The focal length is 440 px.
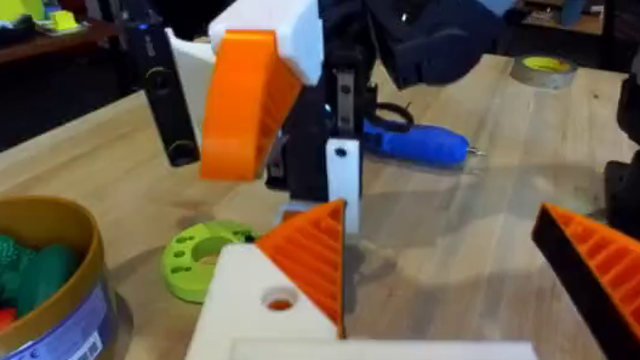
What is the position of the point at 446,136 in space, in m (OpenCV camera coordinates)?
(0.150, -0.052, 0.518)

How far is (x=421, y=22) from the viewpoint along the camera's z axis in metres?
0.29

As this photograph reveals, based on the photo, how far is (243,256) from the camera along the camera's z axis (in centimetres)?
14.7

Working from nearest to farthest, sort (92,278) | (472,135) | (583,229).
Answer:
(583,229) → (92,278) → (472,135)

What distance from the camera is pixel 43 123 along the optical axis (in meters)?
2.48

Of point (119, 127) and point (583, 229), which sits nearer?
point (583, 229)

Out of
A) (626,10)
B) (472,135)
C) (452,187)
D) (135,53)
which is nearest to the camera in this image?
(135,53)

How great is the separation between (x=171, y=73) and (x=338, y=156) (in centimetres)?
15.2

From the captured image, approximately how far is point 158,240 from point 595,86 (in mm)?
749

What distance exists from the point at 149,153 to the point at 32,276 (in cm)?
30.4

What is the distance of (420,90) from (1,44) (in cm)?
118.5

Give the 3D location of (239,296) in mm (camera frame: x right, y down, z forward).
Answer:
(-24, 34, 130)

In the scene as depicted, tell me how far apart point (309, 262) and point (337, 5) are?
0.21 meters

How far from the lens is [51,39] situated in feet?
4.39

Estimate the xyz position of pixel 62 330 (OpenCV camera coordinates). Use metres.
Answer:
(-0.145, 0.085, 0.253)

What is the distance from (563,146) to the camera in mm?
583

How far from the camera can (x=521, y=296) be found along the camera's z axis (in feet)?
1.20

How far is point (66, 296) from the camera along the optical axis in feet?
0.82

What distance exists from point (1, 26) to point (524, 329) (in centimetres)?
147.4

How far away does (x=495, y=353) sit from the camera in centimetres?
9.9

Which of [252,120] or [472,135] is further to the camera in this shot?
[472,135]

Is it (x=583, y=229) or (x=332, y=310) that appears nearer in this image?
(x=332, y=310)

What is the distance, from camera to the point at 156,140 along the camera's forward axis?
1.983 feet
